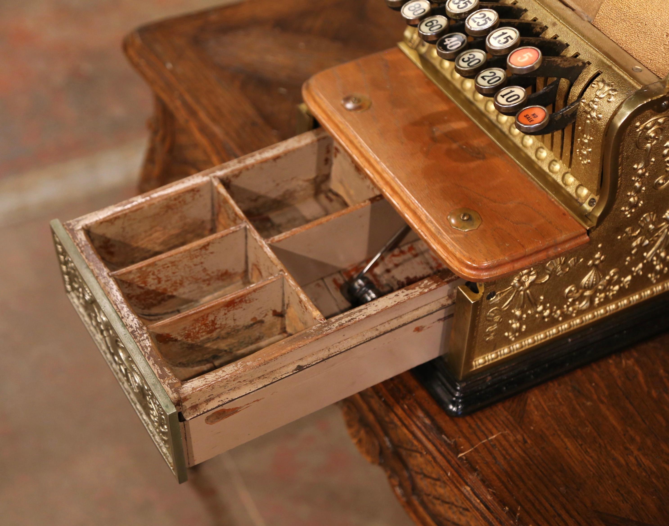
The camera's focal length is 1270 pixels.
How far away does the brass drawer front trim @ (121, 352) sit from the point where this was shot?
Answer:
Estimated at 77 cm.
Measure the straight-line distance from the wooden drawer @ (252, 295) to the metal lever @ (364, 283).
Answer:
8 cm
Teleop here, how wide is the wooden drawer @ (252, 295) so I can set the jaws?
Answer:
Just about 24 cm.
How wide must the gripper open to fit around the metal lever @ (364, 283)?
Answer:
That'd be about 2 cm.
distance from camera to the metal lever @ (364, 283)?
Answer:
The metal lever @ (364, 283) sits about 84 cm away.
